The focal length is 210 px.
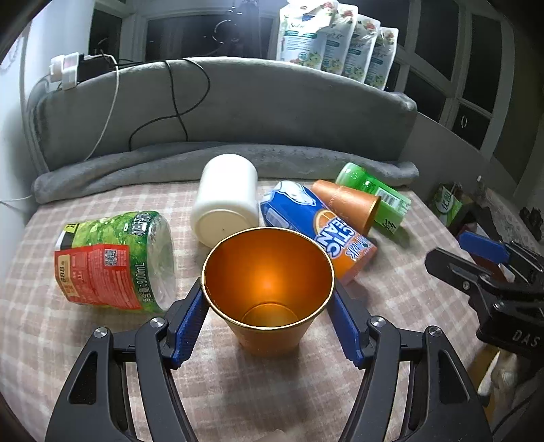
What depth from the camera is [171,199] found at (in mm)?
280

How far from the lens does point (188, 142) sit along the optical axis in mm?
315

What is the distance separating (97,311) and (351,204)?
294 mm

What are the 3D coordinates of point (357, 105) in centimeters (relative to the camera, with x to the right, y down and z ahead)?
(17.2, -23.2, 32.9)

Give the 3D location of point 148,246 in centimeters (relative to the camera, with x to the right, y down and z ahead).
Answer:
(-8.0, 1.3, 12.2)

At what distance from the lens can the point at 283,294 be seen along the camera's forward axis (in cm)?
15.6

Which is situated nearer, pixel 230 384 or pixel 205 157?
pixel 230 384

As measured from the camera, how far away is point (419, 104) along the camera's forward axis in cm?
106.7

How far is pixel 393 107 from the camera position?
33.7 cm

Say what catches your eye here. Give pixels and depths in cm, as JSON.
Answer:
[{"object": "white cylindrical plastic jar", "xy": [225, 201], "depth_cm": 18.5}, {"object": "pink-and-cream checked bedspread", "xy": [390, 292], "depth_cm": 20.5}]

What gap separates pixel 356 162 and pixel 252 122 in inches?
7.93

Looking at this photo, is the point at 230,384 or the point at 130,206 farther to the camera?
the point at 130,206

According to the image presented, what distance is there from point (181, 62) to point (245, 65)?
0.102 meters

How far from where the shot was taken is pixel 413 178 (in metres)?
0.389

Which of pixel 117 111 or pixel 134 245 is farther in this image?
pixel 117 111

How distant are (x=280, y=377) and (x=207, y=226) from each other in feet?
0.491

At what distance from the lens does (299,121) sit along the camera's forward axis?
336 mm

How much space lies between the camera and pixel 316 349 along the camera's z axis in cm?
15.5
